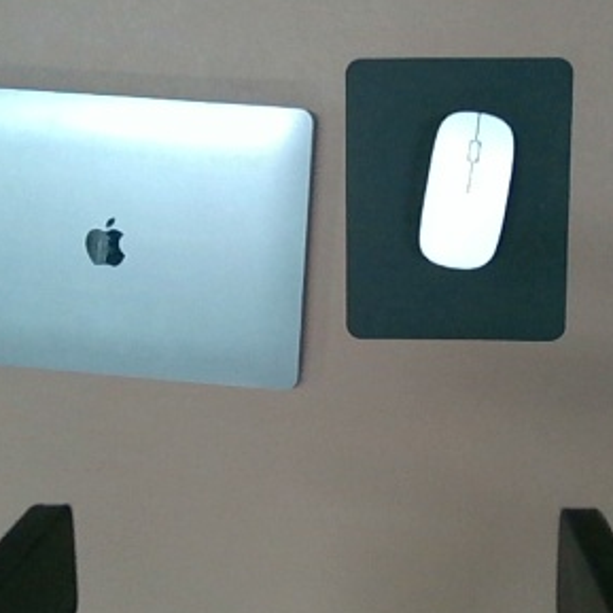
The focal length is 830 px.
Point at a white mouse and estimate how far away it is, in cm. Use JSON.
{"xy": [476, 145], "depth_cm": 57.8}
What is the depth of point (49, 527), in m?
0.140
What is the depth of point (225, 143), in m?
0.599
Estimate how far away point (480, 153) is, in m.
0.579
